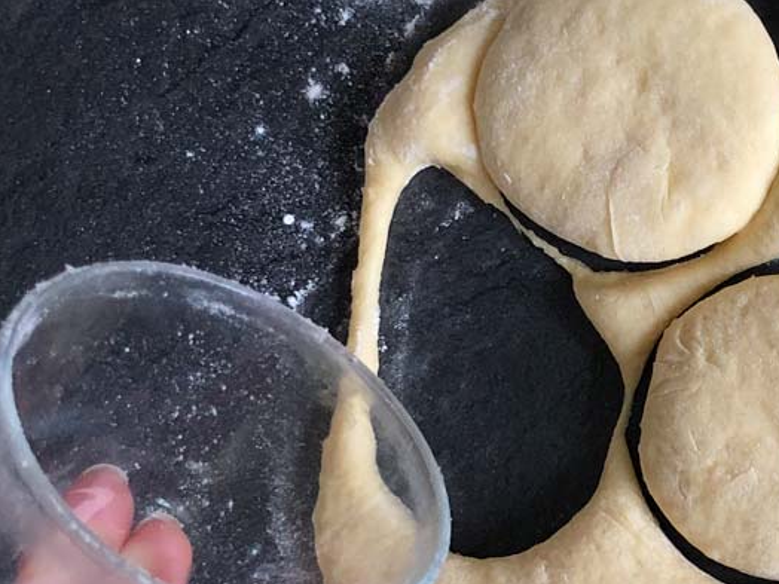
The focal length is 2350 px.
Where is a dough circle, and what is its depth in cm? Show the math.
Pixel: (631, 106)
Edge pixels: (513, 6), (752, 213)
Apparent span = √((752 - 513)² + (213 - 6)²) = 316 px
Real span ≈ 6.2 cm
Depth = focal length × real span / apparent span = 2350 × 6.2 / 316 = 46.1 cm
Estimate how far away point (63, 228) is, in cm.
48.2
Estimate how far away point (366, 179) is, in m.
0.478
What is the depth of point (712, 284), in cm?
46.8
